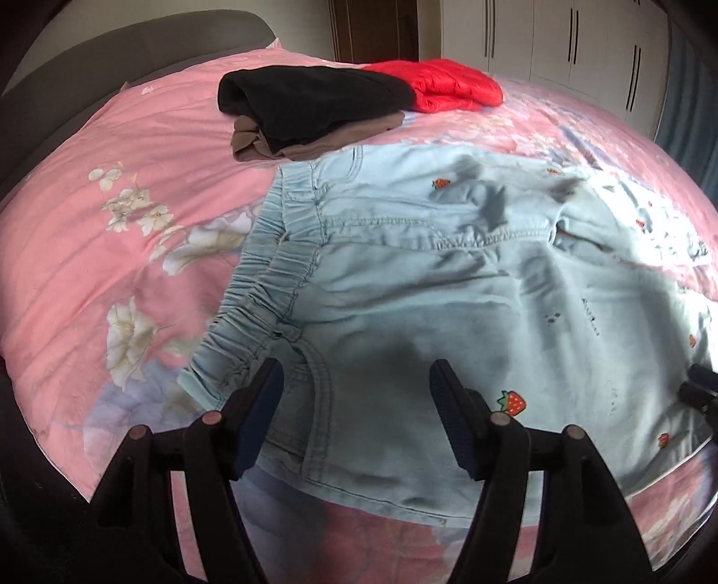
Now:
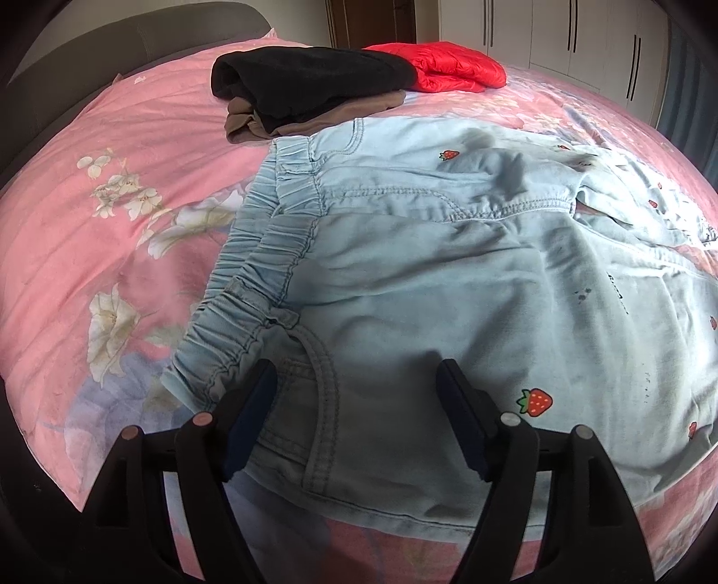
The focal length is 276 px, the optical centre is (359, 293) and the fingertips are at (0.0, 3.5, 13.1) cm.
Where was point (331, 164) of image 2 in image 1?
[332, 194]
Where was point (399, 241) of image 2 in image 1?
[391, 269]
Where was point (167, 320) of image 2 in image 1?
[184, 334]
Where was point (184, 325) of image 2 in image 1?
[201, 336]
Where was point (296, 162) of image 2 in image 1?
[301, 190]
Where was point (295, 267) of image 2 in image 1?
[300, 289]
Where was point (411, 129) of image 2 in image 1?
[407, 157]
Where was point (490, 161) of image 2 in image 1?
[477, 193]
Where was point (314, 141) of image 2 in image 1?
[317, 169]
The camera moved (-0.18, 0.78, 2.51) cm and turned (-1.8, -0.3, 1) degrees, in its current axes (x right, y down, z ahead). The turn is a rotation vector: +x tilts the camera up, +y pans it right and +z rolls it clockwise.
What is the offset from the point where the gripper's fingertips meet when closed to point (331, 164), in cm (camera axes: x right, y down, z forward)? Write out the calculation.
In image 1: (332, 194)
Lens distortion: too large to triangulate
Depth ≈ 20.0 cm
Right of the camera ≈ -2.2 cm
Down from the camera ≈ -10.2 cm
From the fingertips = (right, down, depth) - fingertips = (-2.2, -10.2, 20.0) - (0.0, 3.5, 13.1) = (-2.2, -13.7, 6.9) cm
Would the fingertips close on that exact spot? no
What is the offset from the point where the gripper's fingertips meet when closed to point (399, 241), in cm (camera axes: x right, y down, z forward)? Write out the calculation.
In image 1: (391, 269)
Lens distortion: small
Corrected for the turn = (391, 269) rotated by (1.8, 0.3, -1) degrees = (392, 260)
Parallax in y = 260 - 241 = 19 px
Pixels from centre = 260 - 293 = -33 px
Depth = (focal length · move down - pixels from centre · move ahead) / parallax = (276 · 0.78 - (-33) · 2.51) / 19 = (215.28 - (-82.83)) / 19 = 298.11 / 19 = 15.7 cm
Right of the camera = (x - centre x) · depth / focal length = (399 - 359) · 15.7 / 276 = 2.3 cm
Down from the camera = (y - centre y) · depth / focal length = (241 - 293) · 15.7 / 276 = -3.0 cm
From the fingertips = (right, down, depth) - fingertips = (2.3, -3.0, 15.7) - (0.0, 3.5, 13.1) = (2.3, -6.5, 2.6) cm
Would the fingertips close on that exact spot? no
